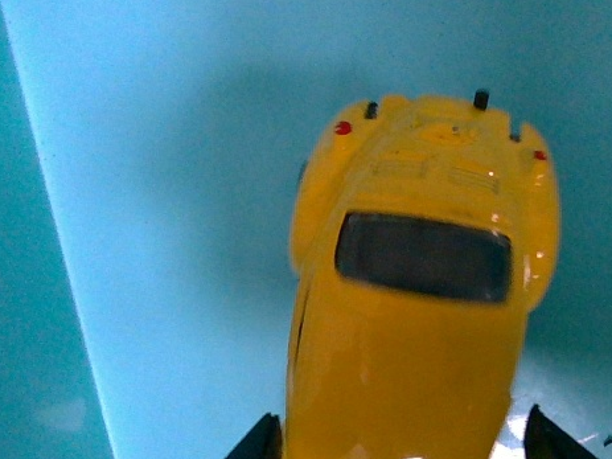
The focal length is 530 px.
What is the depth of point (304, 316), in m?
0.09
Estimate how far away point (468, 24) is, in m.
0.11
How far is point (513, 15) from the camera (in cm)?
11.0
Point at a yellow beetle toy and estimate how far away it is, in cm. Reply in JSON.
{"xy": [413, 367], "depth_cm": 8.1}
